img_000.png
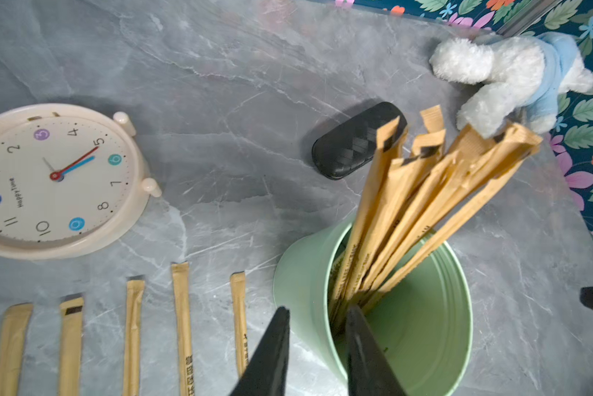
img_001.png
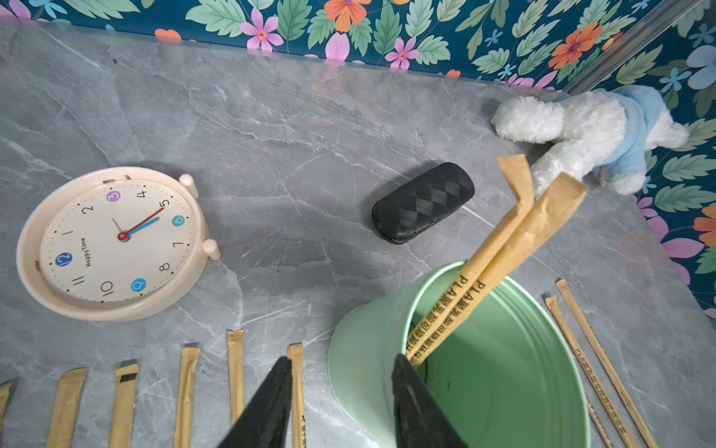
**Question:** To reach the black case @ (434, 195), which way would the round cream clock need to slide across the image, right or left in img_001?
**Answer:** Right

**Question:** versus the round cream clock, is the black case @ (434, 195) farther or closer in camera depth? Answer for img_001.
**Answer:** Farther

